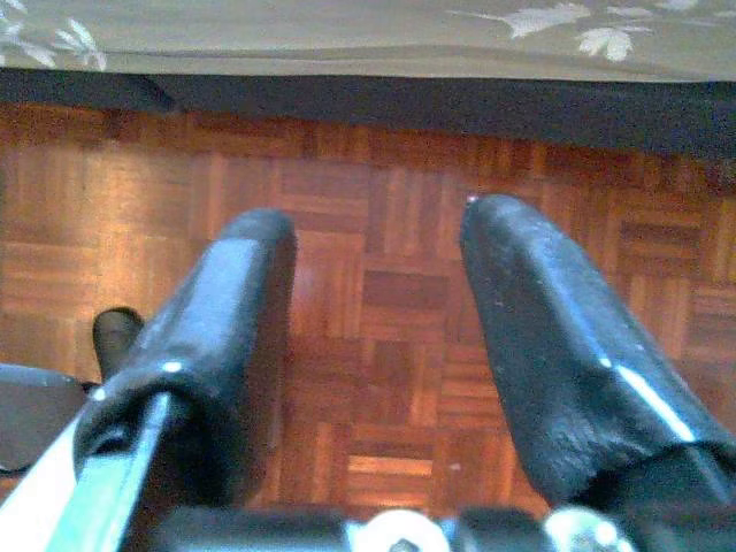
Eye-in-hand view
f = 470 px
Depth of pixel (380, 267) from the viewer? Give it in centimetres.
70.9
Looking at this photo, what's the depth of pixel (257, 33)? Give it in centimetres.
39.0
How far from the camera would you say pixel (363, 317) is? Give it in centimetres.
71.6
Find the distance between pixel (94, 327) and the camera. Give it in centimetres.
65.6
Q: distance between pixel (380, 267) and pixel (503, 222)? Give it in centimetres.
62.9
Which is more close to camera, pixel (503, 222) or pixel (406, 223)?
pixel (503, 222)
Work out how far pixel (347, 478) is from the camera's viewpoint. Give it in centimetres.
74.0
